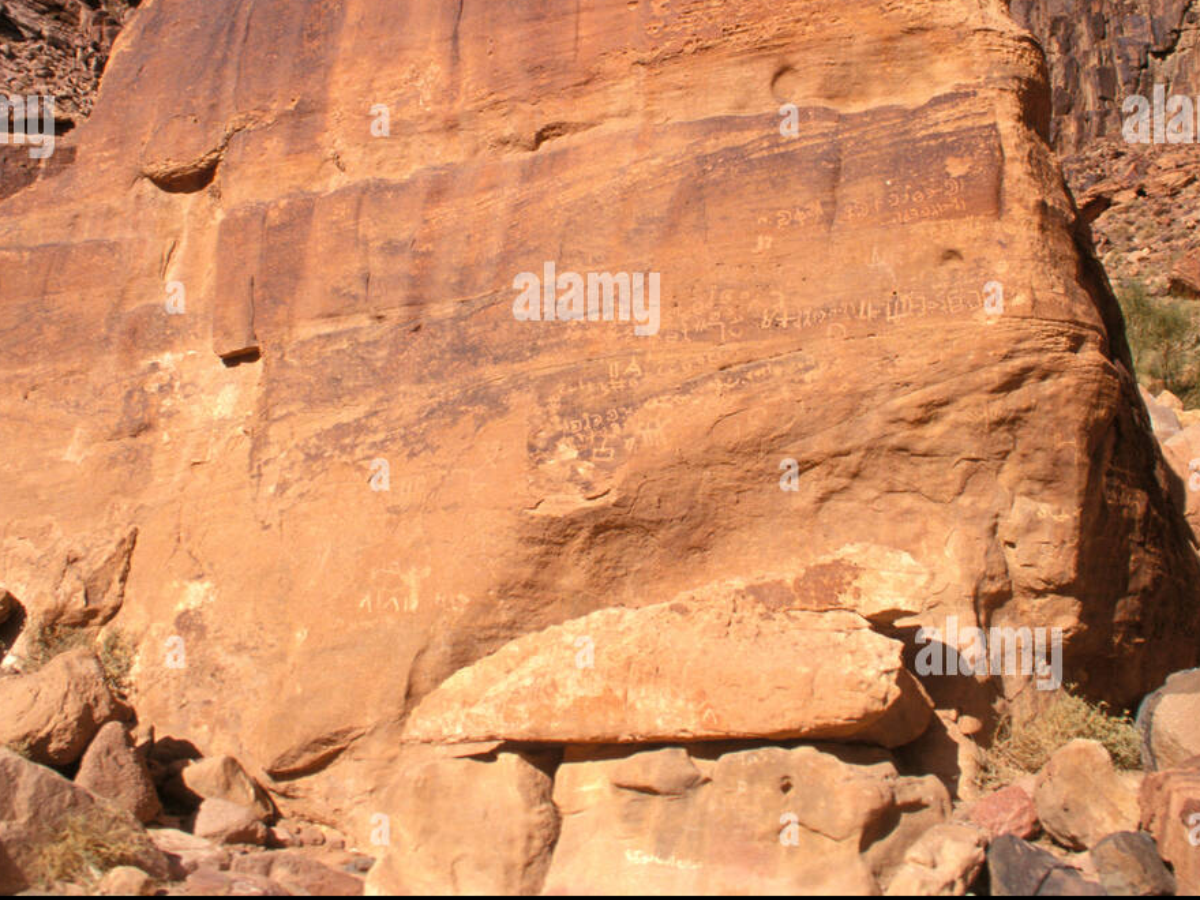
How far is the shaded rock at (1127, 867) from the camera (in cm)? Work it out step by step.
Edges: (1092, 865), (1167, 865)
Actual size: about 33.1 cm
Apparent size = 1167 - 1092 = 75 px
Focal length: about 1100 px
Distance from the camera = focal length * actual size / apparent size = 1100 * 33.1 / 75 = 485.5 cm
